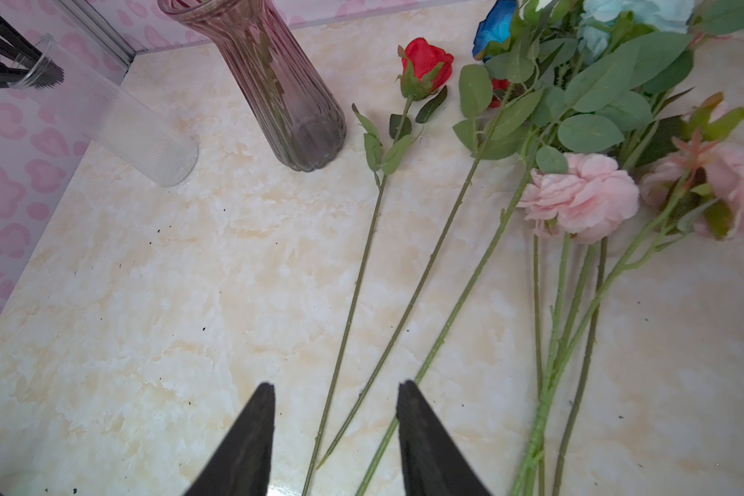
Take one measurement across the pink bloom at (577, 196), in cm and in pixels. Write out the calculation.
Actual size ≈ 5.7 cm
Opposite edges: (564, 173), (601, 238)
Size in the image = √((601 − 564)² + (238 − 173)²) = 75 px
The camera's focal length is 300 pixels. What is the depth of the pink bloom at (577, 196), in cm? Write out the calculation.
Distance from the camera = focal length × actual size ÷ size in the image = 300 × 5.7 ÷ 75 = 22.8 cm
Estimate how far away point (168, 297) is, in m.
0.403
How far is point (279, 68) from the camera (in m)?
0.281
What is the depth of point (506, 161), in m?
0.322
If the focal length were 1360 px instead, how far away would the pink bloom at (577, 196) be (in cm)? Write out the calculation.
Distance from the camera = focal length × actual size ÷ size in the image = 1360 × 5.7 ÷ 75 = 103.4 cm
